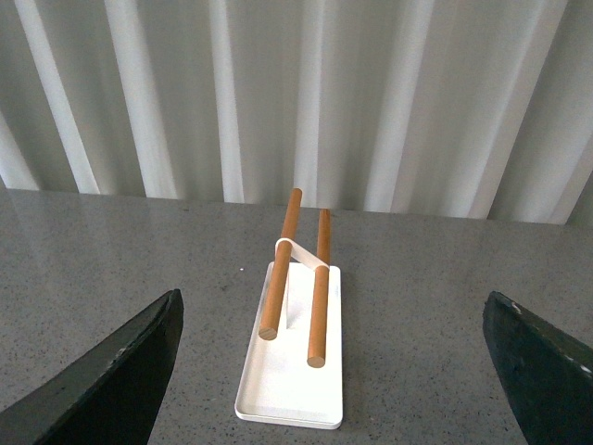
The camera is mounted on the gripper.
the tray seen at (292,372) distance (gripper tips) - 12.7 in
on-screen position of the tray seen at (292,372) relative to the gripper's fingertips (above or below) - below
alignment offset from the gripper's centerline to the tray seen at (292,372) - left 0.5 in / down 10.3 in
